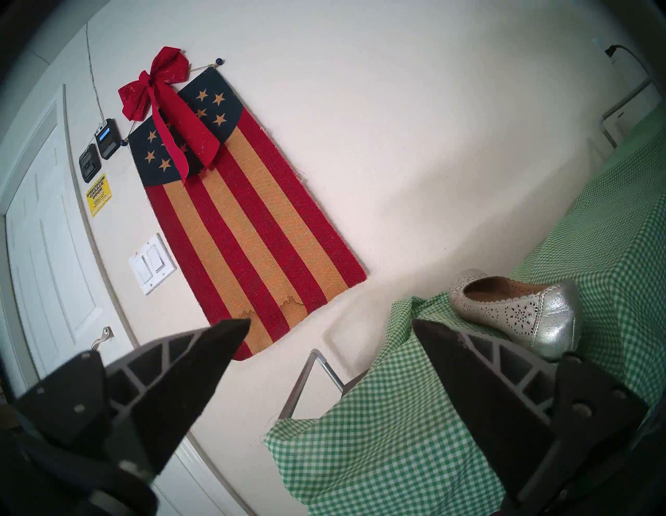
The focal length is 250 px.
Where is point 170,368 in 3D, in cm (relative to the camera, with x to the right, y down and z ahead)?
(-4.7, 3.3, 6.7)

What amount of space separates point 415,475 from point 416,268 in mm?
391

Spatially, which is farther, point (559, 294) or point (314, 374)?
point (314, 374)

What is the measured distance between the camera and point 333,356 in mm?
512

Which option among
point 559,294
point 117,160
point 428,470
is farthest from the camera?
point 117,160

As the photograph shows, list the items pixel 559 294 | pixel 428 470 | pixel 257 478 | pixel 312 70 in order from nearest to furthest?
pixel 428 470 → pixel 559 294 → pixel 257 478 → pixel 312 70

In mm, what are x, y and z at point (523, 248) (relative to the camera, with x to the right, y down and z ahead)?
(395, -16, 481)

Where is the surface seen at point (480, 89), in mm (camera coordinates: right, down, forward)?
(349, -391, 524)

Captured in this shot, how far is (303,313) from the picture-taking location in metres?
0.52

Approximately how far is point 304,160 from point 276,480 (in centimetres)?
73.2

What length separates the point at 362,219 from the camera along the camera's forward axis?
0.53 m

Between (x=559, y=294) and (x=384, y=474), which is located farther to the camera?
(x=559, y=294)

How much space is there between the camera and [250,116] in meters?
0.58

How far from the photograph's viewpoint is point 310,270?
53.1 cm

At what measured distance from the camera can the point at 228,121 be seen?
1.939 ft

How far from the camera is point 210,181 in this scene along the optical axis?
577 millimetres

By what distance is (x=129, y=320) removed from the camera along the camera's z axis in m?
0.58

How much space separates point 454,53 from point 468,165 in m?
0.31

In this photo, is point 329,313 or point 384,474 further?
point 329,313

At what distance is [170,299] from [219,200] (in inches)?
10.44

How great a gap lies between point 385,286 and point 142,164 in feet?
2.30

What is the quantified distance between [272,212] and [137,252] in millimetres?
380

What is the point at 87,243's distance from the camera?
61.1 cm
